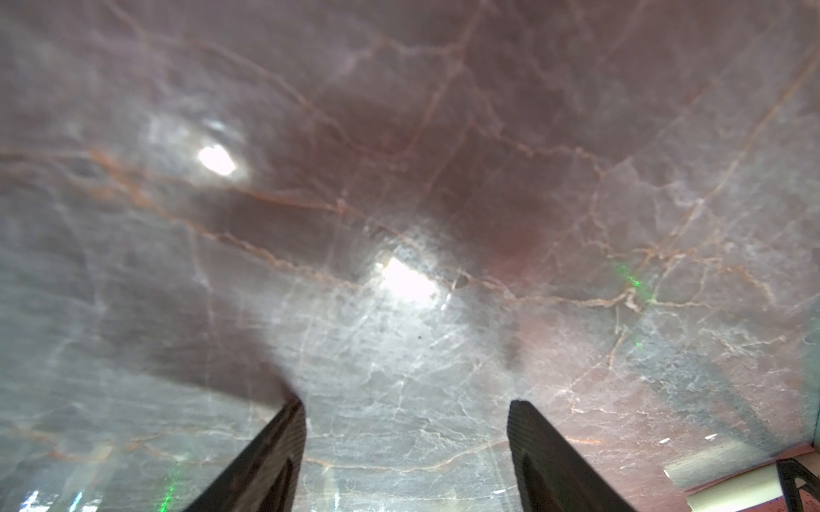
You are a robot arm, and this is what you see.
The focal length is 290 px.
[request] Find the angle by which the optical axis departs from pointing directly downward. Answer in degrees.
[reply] 40°
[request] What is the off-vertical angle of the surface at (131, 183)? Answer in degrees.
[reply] 90°
